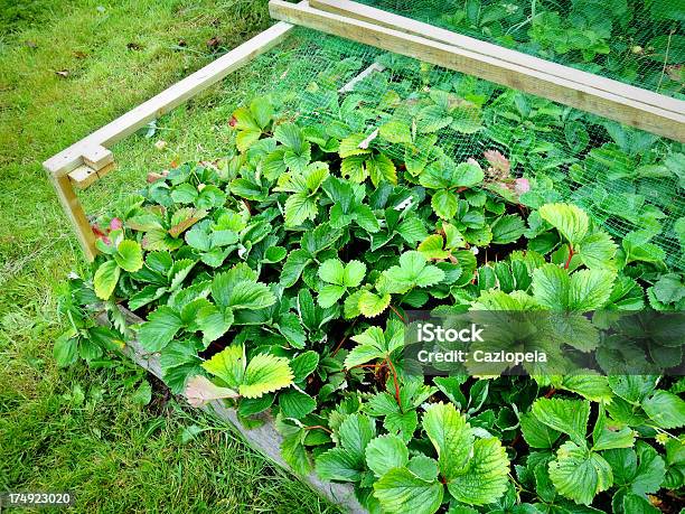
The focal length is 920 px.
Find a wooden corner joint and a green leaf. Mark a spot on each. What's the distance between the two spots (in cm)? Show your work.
Wooden corner joint: pixel (92, 166), depth ≈ 139.6 cm
Green leaf: pixel (449, 437), depth ≈ 113.6 cm
Difference in the image plane ≈ 62.7 cm
Depth difference = 139.6 - 113.6 = 26.0 cm
Straight-line distance = √(difference in the image plane² + depth difference²) = √(62.7² + 26.0²) = 67.9 cm
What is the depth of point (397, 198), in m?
1.469
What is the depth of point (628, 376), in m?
1.235
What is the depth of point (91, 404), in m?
1.528
